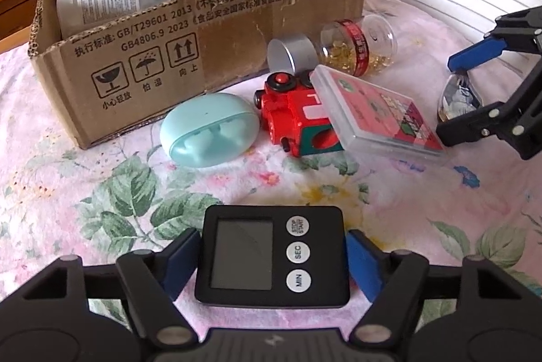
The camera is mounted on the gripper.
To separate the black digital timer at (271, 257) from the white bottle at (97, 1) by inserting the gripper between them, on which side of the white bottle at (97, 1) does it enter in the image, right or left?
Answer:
right
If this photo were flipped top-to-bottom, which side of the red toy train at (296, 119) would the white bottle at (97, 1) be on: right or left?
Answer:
left
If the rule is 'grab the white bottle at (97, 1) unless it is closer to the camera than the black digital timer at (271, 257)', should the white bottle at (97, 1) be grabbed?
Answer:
yes
